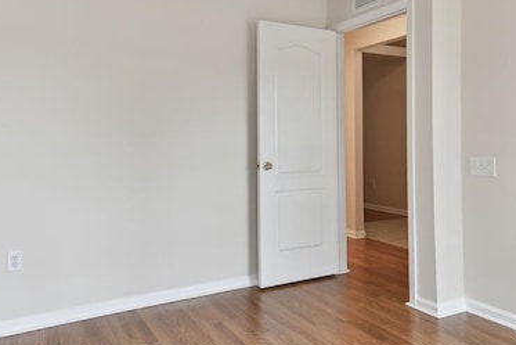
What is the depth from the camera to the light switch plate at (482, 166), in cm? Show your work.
Opposite edges: (468, 166), (496, 166)
Real size across the view ~ 18.7 cm
Size in pixels = 496 - 468 = 28 px
Focal length ~ 430 px
Depth = focal length * real size / size in pixels = 430 * 18.7 / 28 = 287.2 cm
